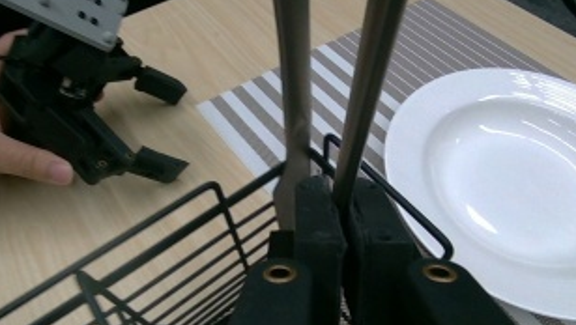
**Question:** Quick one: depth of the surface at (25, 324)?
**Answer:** 26.2 centimeters

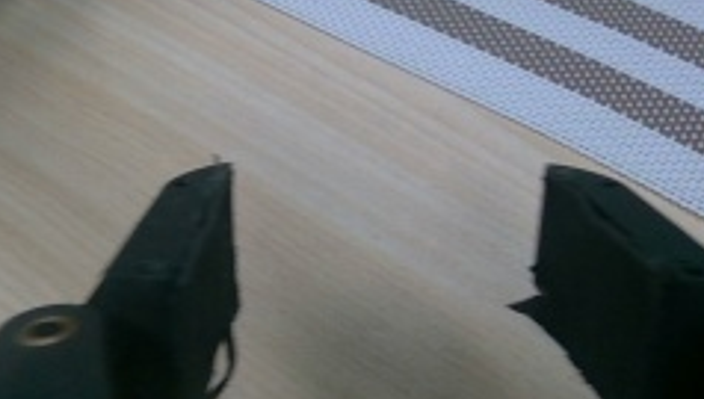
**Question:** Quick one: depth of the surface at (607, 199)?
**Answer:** 8.6 centimeters

